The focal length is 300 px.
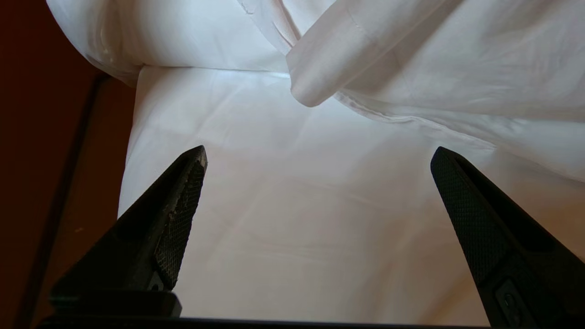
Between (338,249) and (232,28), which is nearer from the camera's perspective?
(338,249)

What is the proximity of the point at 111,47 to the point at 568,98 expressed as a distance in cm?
46.4

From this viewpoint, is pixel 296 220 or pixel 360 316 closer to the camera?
pixel 360 316

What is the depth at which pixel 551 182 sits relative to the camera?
0.522 ft

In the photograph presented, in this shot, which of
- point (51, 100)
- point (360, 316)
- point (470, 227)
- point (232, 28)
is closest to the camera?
point (470, 227)

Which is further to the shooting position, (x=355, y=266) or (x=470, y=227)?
(x=355, y=266)

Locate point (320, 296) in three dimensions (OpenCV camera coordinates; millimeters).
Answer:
(14, 66, 153)

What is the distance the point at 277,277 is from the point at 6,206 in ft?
3.844

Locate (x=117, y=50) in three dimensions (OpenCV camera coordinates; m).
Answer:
(-0.235, -0.157, 0.394)

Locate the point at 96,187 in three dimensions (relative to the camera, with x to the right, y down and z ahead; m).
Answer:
(-0.789, 0.073, 1.177)

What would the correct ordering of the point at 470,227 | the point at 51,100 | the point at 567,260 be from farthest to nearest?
the point at 51,100, the point at 470,227, the point at 567,260

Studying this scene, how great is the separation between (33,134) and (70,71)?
1.893 feet

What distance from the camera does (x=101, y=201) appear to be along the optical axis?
113.2cm

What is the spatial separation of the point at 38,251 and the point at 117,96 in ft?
2.721

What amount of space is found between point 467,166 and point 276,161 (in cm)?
14.1

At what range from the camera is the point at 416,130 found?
196 millimetres

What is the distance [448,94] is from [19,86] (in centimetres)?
159.3

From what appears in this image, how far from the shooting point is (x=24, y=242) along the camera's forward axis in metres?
0.939

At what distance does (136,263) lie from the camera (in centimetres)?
6.8

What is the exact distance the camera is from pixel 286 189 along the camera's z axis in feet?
0.665

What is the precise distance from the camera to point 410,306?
0.140m

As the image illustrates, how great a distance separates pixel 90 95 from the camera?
1.575 m

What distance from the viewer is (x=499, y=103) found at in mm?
152
